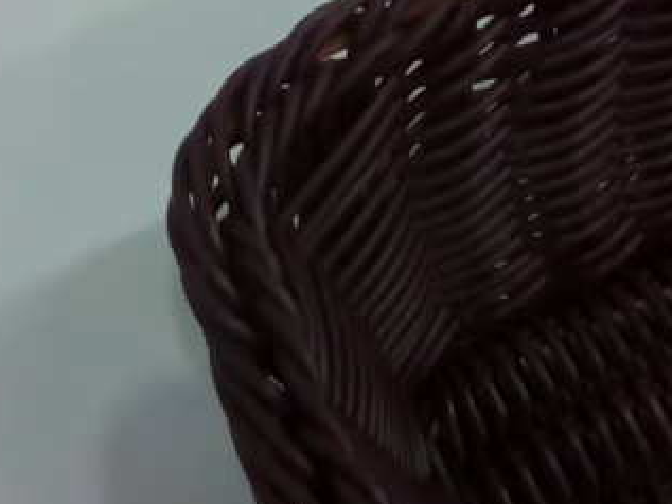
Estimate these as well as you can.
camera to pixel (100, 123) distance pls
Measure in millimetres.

352 millimetres

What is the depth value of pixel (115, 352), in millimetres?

320 millimetres

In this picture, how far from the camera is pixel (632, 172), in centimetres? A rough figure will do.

32 centimetres

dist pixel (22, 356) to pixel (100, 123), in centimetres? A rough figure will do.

7 centimetres

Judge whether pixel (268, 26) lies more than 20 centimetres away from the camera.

yep

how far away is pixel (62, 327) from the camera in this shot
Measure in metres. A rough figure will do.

0.32 metres

